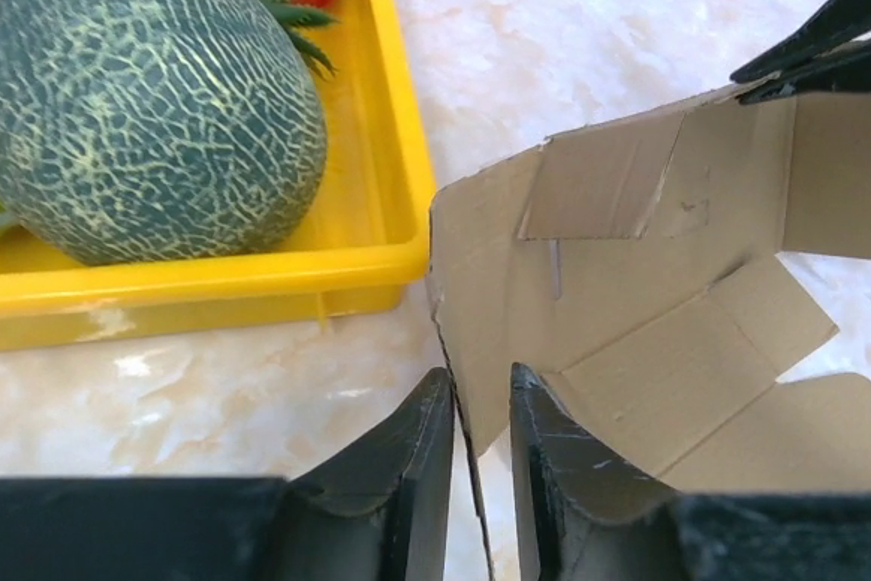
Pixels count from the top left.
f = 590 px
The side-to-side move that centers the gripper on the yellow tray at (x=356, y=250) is 4.5 centimeters left.
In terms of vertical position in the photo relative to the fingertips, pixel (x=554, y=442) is further down.
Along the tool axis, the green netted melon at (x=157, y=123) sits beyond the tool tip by 7.0 centimeters.
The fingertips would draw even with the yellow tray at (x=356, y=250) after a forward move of 7.2 centimeters.
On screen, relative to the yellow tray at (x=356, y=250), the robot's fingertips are lower.
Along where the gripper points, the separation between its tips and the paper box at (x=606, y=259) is 9.4 centimeters.
